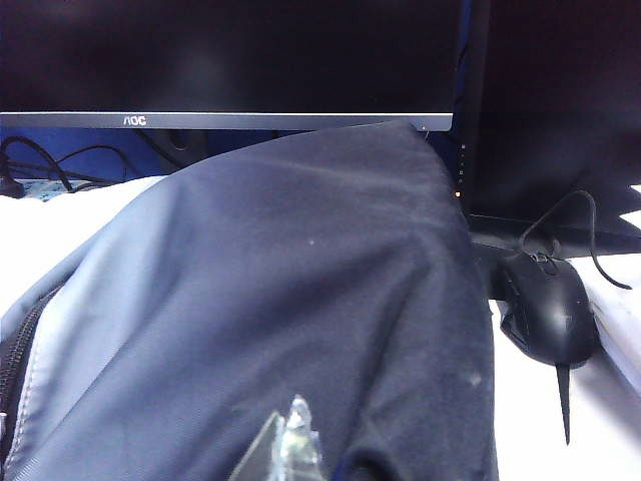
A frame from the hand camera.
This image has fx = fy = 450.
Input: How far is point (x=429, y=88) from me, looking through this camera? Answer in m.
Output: roughly 0.432m
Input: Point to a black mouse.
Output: (x=546, y=310)
